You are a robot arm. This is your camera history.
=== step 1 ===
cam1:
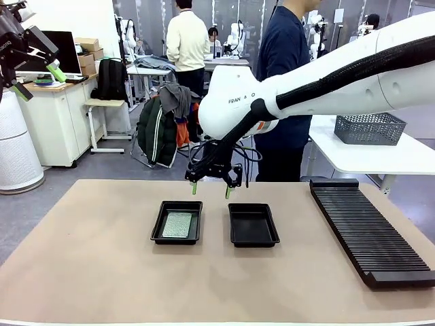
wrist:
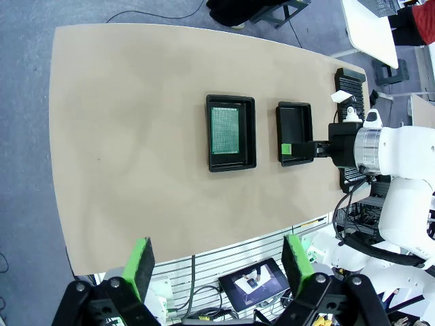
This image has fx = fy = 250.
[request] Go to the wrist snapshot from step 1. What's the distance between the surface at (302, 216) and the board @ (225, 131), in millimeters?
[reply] 408 millimeters
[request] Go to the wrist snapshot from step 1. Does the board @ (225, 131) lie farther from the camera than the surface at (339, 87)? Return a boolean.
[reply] false
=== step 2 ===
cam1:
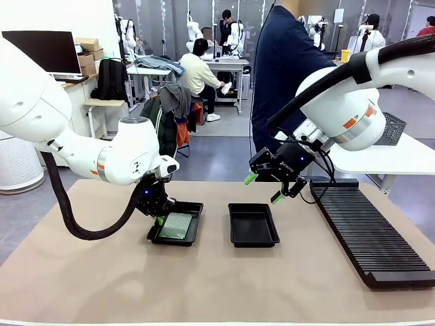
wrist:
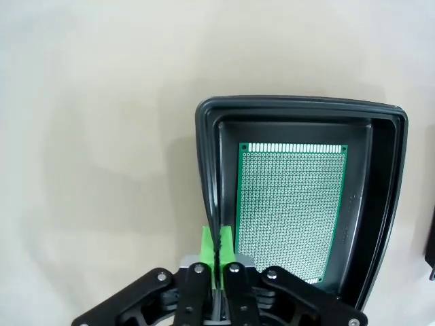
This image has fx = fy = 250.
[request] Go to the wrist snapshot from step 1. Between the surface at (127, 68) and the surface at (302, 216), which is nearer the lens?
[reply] The surface at (127, 68) is nearer the lens.
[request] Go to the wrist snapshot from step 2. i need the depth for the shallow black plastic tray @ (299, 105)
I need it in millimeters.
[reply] Estimated at 117 millimeters.
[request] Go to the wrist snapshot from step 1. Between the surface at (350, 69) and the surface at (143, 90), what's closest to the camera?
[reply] That's the surface at (143, 90).
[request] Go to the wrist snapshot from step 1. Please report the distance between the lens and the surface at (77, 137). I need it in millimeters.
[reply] The depth is 471 millimeters.
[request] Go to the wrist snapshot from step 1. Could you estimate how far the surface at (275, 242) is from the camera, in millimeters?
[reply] Depth: 925 millimeters.
